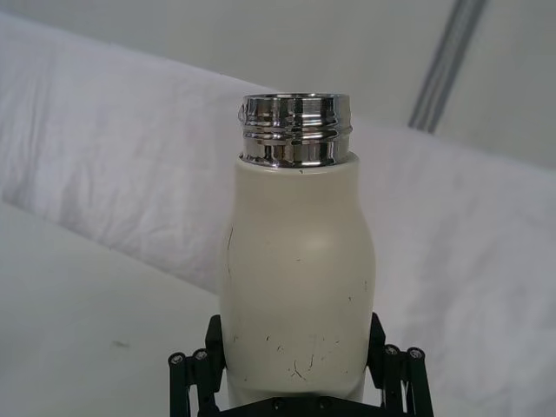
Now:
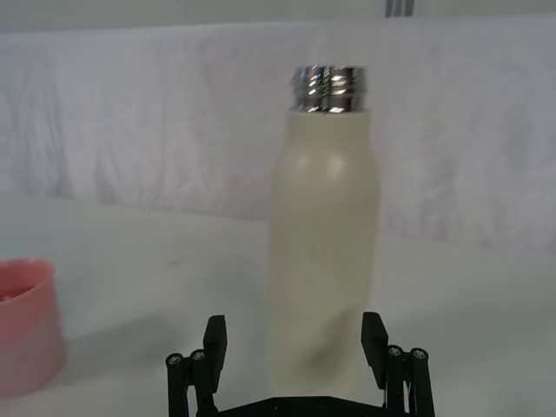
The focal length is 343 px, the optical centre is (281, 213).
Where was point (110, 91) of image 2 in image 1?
[109, 111]
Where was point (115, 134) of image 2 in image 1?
[100, 156]
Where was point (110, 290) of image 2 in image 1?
[30, 373]
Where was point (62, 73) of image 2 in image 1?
[62, 77]
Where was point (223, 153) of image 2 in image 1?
[212, 211]
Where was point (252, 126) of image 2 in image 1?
hidden
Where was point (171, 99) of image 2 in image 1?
[172, 140]
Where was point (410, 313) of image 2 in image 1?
out of view
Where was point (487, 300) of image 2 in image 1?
out of view
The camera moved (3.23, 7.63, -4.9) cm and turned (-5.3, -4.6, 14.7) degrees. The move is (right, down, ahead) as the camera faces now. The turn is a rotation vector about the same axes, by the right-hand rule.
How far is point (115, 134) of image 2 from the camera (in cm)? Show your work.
Match in image 1: (100, 156)
Lens distortion: small
With the camera's turn undone = (100, 156) rotated by (5.3, 4.6, -14.7) degrees = (119, 170)
Parallax in y = 170 - 134 = 36 px
Pixels from centre = 170 - 213 = -43 px
Depth = (focal length * move down - pixels from centre * move ahead) / parallax = (343 * 7.63 - (-43) * (-4.9)) / 36 = (2617.09 - 210.7) / 36 = 2406.39 / 36 = 66.8 cm
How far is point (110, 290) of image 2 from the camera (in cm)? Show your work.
Match in image 1: (30, 373)
Lens distortion: small
With the camera's turn undone = (30, 373) rotated by (5.3, 4.6, -14.7) degrees = (119, 379)
Parallax in y = 379 - 290 = 89 px
Pixels from centre = 379 - 213 = 166 px
Depth = (focal length * move down - pixels from centre * move ahead) / parallax = (343 * 7.63 - 166 * (-4.9)) / 89 = (2617.09 - (-813.4)) / 89 = 3430.49 / 89 = 38.5 cm
